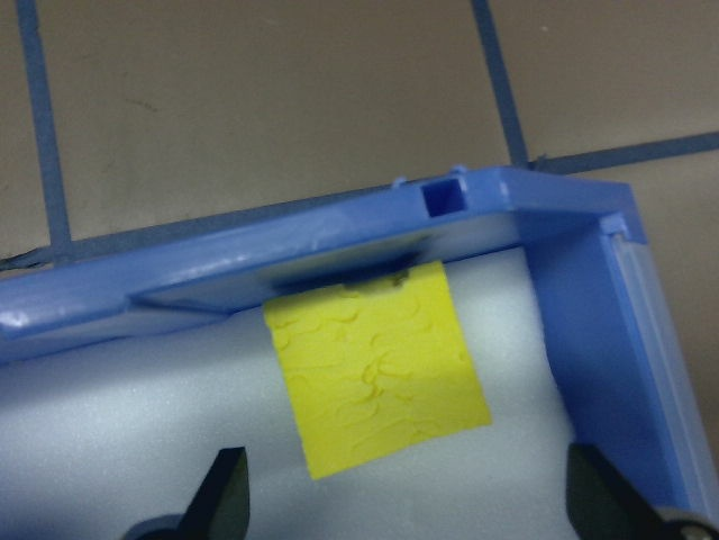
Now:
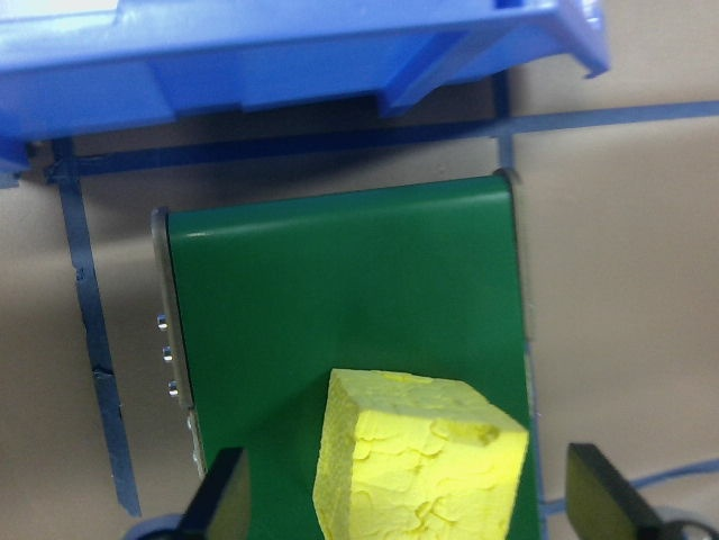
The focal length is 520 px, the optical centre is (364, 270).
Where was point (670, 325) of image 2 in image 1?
out of view
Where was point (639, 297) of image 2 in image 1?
out of view
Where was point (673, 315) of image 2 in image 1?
out of view
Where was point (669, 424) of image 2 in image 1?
out of view
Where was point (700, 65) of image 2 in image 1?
out of view
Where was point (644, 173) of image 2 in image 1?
out of view
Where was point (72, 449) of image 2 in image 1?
out of view
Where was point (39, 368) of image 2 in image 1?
out of view
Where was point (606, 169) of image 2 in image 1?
out of view
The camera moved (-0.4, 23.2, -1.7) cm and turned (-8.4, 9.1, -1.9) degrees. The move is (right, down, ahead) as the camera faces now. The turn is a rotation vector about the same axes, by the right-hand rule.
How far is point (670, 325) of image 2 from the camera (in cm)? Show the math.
Same point in image 1: out of view, so can't triangulate
Estimated depth ≈ 34.3 cm
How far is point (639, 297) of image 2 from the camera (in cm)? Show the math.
Same point in image 1: out of view, so can't triangulate
Estimated depth ≈ 33.7 cm
